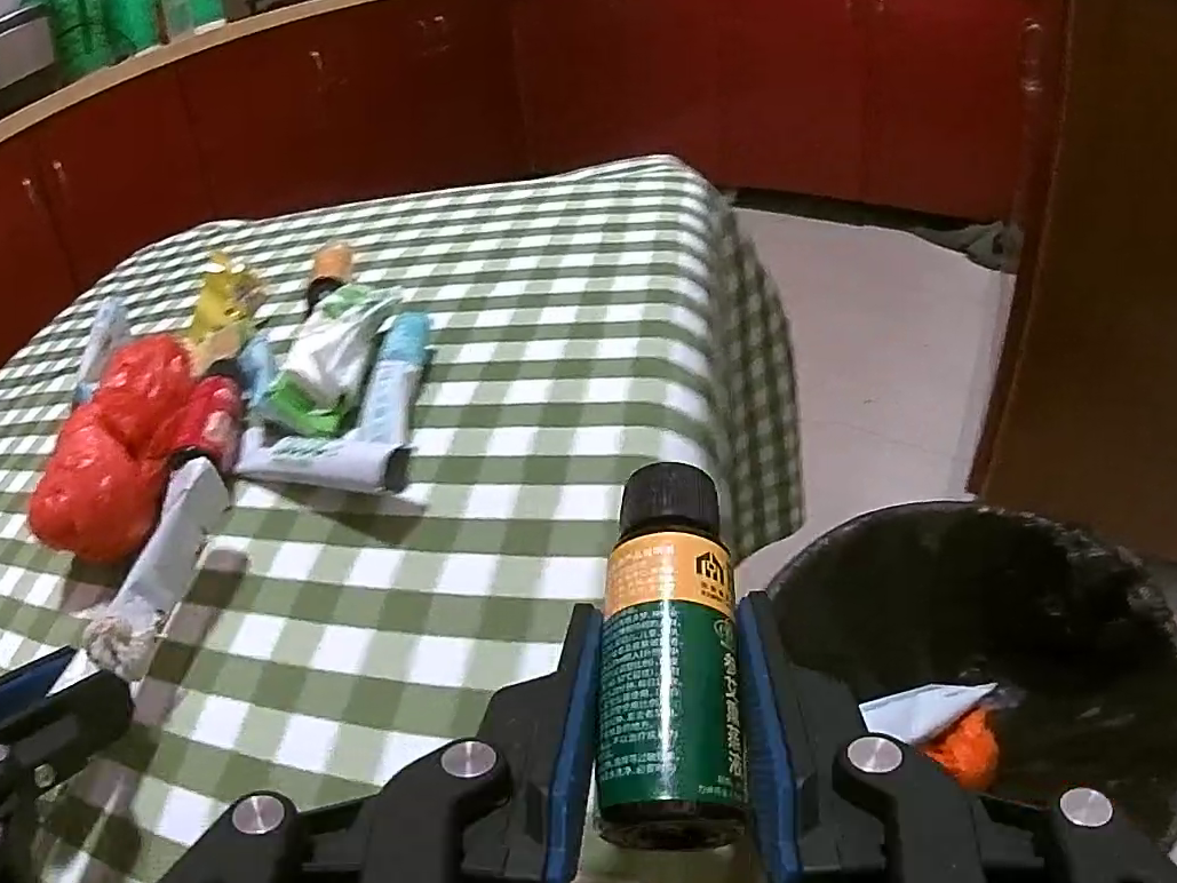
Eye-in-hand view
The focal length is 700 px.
(1) Is the red plastic bag at [145, 381] to the left or right of the small dark green bottle at [673, 748] in the image?
Solution: left
(2) Up or down in the image: which way must the small dark green bottle at [673, 748] move to reach the orange label at [654, 567]?
Solution: up
(3) To reach the red plastic bag at [145, 381] in this image, which way should the orange label at [654, 567] go vertically?
Solution: up
